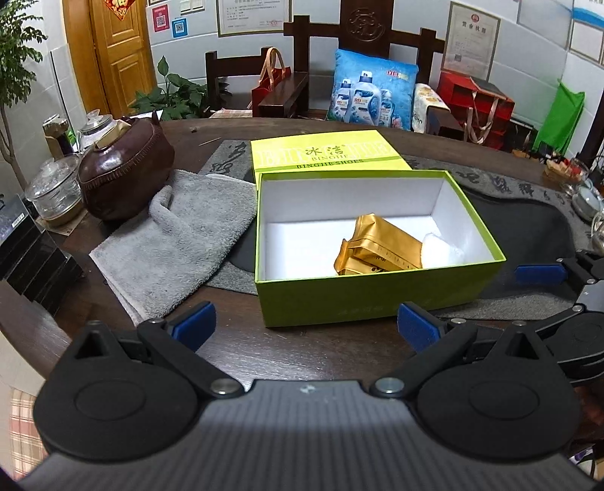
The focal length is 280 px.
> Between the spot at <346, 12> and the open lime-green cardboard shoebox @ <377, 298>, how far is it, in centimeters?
~135.5 cm.
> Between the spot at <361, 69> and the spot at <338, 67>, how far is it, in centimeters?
~11.2 cm.
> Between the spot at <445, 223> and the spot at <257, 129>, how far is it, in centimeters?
~51.2 cm.
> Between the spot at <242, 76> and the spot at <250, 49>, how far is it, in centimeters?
~17.5 cm.
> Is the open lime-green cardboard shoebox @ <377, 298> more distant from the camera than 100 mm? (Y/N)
Y.
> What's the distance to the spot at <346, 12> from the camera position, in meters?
~1.019 m.
